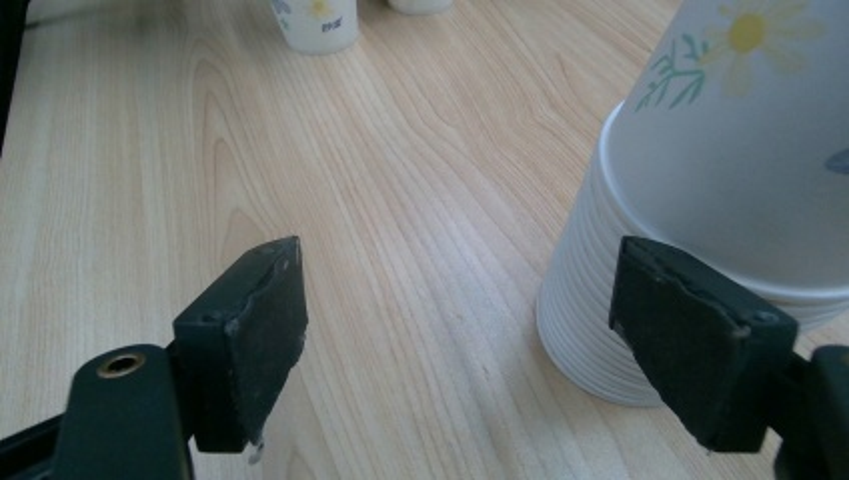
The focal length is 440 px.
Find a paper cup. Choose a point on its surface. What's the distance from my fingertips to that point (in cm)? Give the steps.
Where the fingertips would meet: at (458, 265), depth ~ 11.2 cm
Paper cup: at (319, 27), depth ~ 28.8 cm
Ahead = object depth - fingertip depth = 28.8 - 11.2 = 17.6 cm
Right of the fingertips ~ -7.8 cm
Down from the fingertips ~ -14.8 cm
Total distance = sqrt(ahead**2 + right**2 + down**2) = sqrt(17.6**2 + (-7.8)**2 + (-14.8)**2) = 24.3 cm
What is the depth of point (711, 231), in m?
0.078
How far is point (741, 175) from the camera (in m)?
0.079
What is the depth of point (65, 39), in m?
0.331
